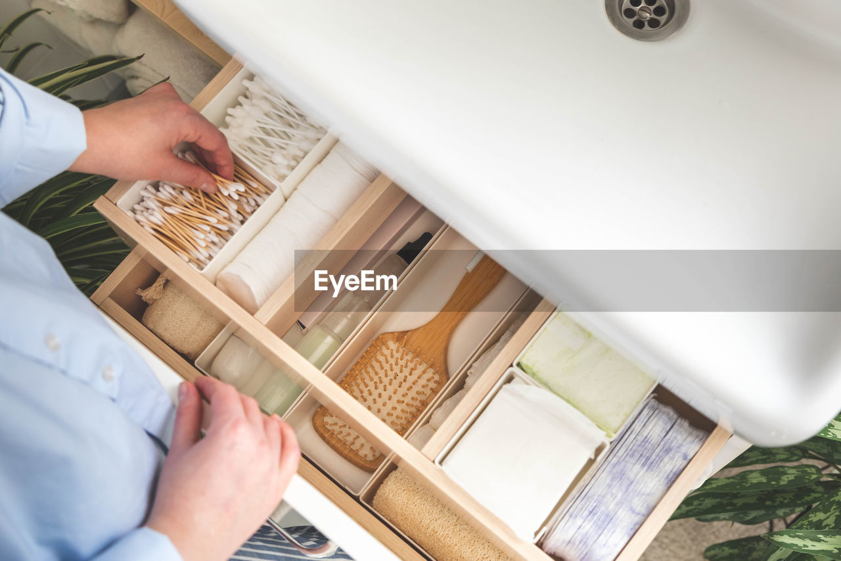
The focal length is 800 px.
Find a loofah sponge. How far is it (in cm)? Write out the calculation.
Position in the image: (177, 318)
Edge pixels: (138, 289), (207, 345)
Size in the image = sqrt((207 - 138)^2 + (345 - 289)^2) = 89 px
True size: about 8.4 cm
Depth = focal length * true size / size in the image = 800 * 8.4 / 89 = 75.5 cm
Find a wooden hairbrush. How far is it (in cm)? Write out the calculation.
Position in the image: (404, 369)
Edge pixels: (336, 450), (496, 264)
Size in the image = sqrt((496 - 336)^2 + (450 - 264)^2) = 245 px
True size: about 22.8 cm
Depth = focal length * true size / size in the image = 800 * 22.8 / 245 = 74.4 cm
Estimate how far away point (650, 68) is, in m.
0.512
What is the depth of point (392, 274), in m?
0.750
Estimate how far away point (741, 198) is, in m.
0.487
